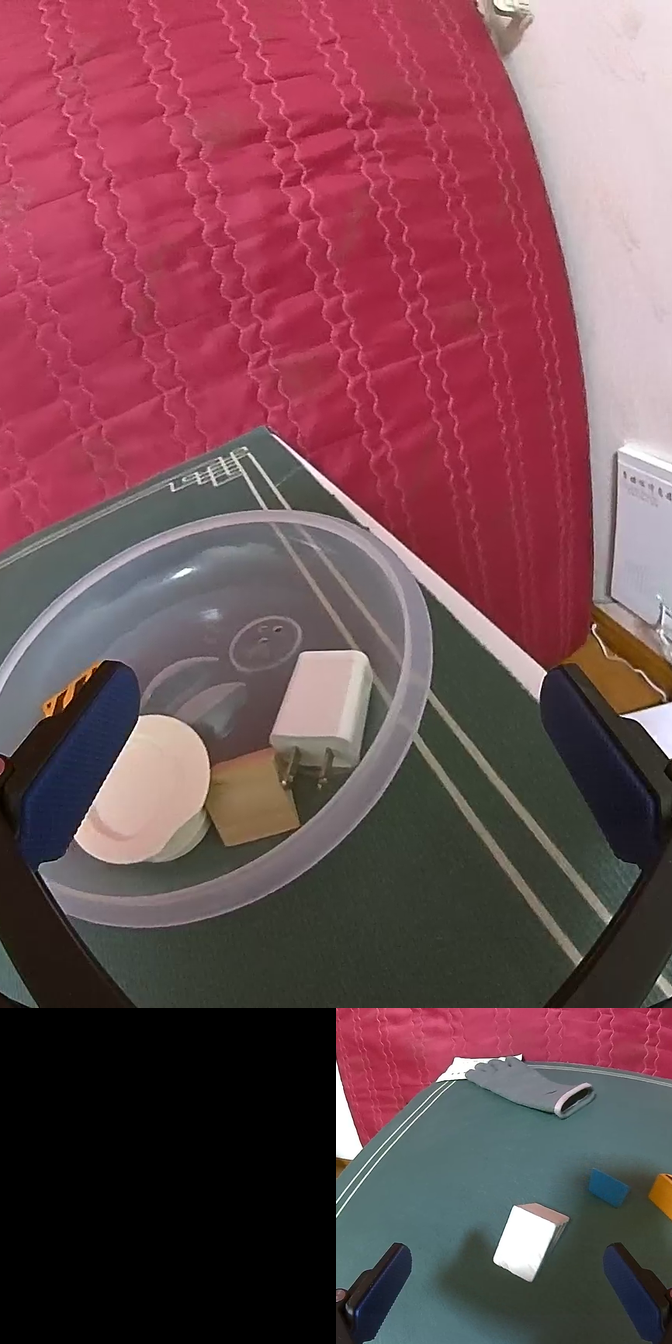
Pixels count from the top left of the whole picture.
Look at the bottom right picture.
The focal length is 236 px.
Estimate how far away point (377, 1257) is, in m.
0.15
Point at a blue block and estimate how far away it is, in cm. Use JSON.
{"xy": [608, 1187], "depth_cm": 16.5}
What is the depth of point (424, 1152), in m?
0.24
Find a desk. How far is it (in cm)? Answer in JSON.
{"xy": [450, 1156], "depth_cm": 23.0}
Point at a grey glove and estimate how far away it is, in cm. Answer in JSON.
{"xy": [530, 1087], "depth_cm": 29.5}
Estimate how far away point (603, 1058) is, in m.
0.39
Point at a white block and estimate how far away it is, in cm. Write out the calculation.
Location: (527, 1244)
Opposite edges: (504, 1226), (549, 1250)
Apparent size = √((549 − 504)² + (1250 − 1226)²) = 51 px
True size ≈ 3.1 cm
Depth = focal length × true size ÷ apparent size = 236 × 3.1 ÷ 51 = 14.3 cm
